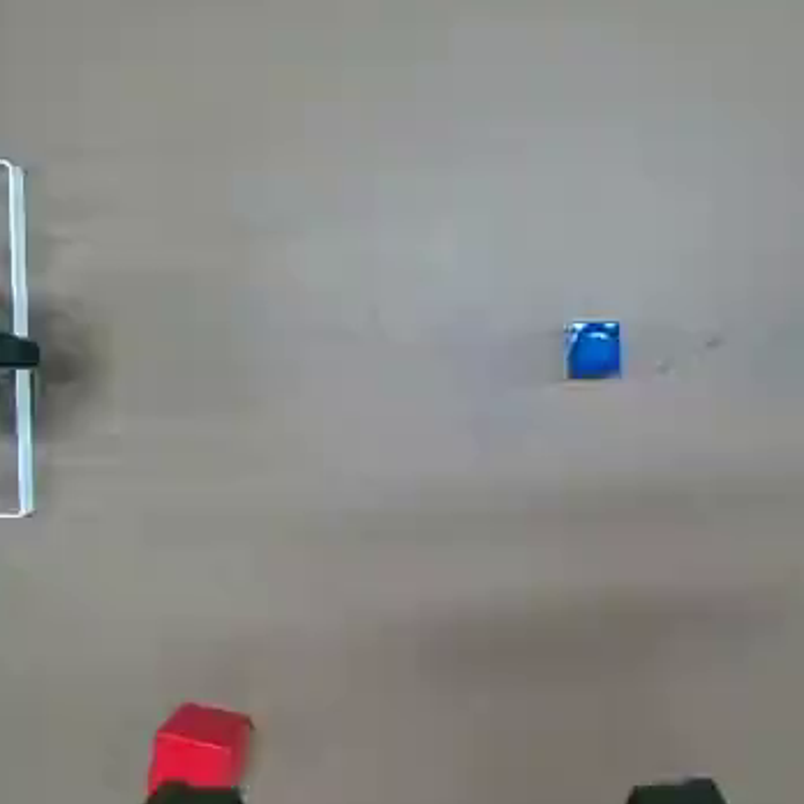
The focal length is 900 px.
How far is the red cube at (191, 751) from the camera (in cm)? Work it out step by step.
Actual size ≈ 5.8 cm
Edge pixels: (153, 746), (244, 759)
Size in the image = √((244 − 153)² + (759 − 746)²) = 92 px
Depth = focal length × actual size / size in the image = 900 × 5.8 / 92 = 56.7 cm
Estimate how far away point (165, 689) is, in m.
0.617
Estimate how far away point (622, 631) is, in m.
0.603
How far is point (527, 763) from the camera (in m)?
0.620
